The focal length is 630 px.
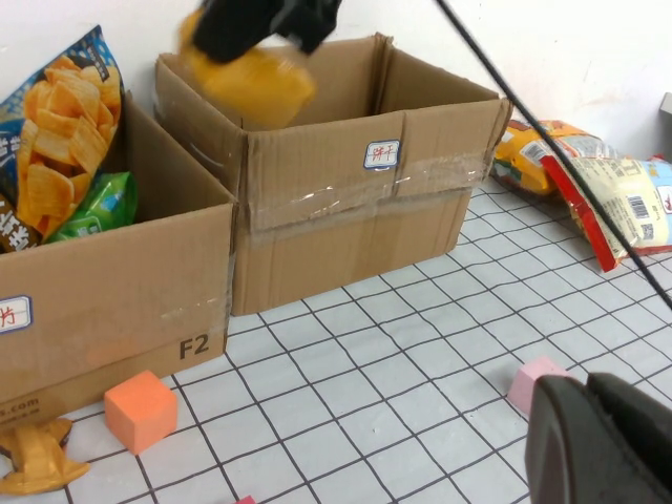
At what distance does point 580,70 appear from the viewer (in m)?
0.953

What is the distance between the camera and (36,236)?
435 mm

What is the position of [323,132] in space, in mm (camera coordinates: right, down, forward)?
(-7, -101, 496)

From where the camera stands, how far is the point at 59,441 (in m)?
0.427

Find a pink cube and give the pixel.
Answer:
[531, 383]

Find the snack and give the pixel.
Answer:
[253, 79]

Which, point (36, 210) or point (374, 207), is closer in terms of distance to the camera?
point (36, 210)

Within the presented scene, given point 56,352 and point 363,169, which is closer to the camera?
point 56,352

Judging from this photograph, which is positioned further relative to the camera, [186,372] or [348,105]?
[348,105]

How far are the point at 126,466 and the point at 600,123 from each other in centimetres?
92.7

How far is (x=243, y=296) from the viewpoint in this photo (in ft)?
1.847

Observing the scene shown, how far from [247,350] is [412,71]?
35.1cm

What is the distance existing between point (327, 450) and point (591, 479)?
0.410 m

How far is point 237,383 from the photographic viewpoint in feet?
1.686

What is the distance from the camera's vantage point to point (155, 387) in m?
0.456

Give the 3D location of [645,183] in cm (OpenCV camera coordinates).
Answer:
(36.8, -9.3, 75.3)

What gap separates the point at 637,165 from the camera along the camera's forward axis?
765 mm

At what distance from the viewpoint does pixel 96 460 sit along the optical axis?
440 millimetres

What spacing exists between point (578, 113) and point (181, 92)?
2.308 ft
